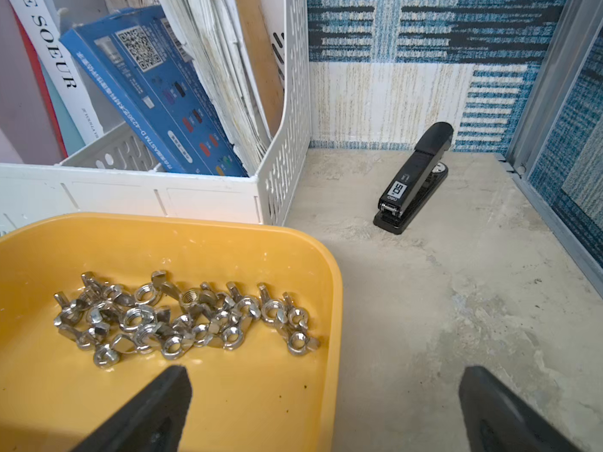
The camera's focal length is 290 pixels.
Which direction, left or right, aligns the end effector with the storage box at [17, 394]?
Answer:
Left, I think.
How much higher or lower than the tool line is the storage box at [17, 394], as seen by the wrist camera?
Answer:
You need 93 millimetres down.
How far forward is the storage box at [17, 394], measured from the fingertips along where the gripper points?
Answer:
57 millimetres ahead.
